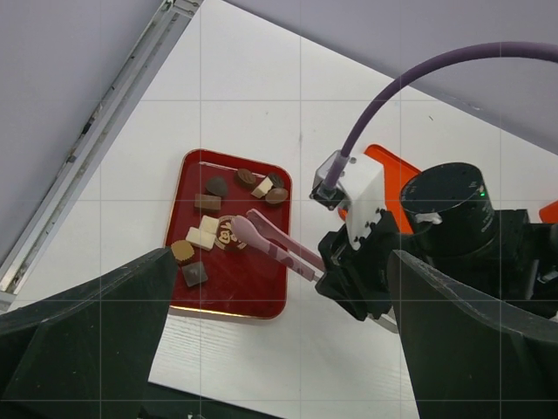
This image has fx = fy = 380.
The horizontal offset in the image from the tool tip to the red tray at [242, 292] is 2.6 in left.
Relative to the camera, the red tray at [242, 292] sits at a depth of 19.9 in.
